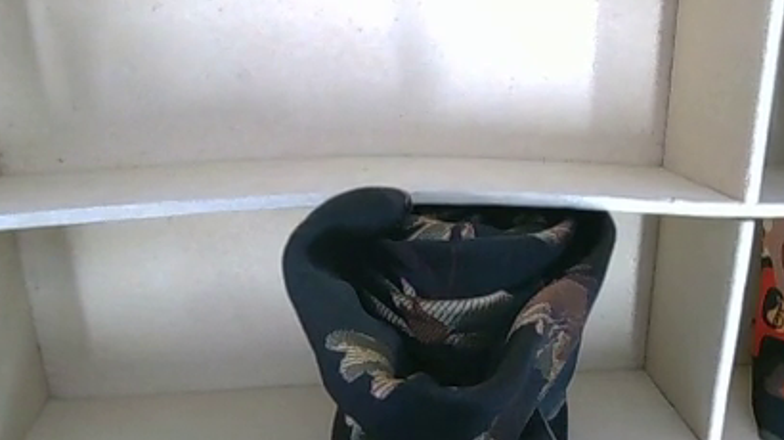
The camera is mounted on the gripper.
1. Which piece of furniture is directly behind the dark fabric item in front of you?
Shelf
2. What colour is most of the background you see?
Off-white
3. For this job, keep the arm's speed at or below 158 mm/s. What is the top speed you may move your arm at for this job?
The top arm speed for this job is 158 mm/s.
4. Estimate how much forward motion is left before the fingertips draw level with the spot @ (706, 52). Roughly is fine.
Close to 7 centimetres.
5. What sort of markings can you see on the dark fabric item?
Leaf-like tan and brown shapes
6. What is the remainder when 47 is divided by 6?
Five
